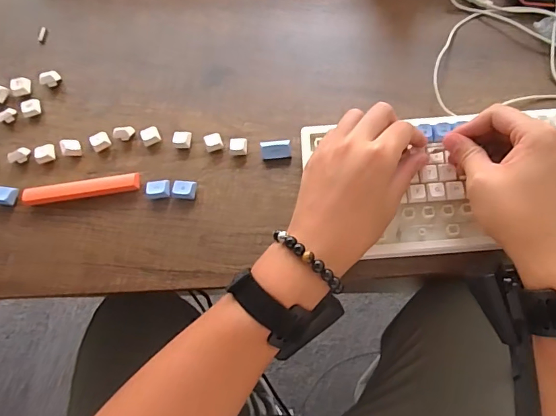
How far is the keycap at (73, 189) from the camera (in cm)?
44.5
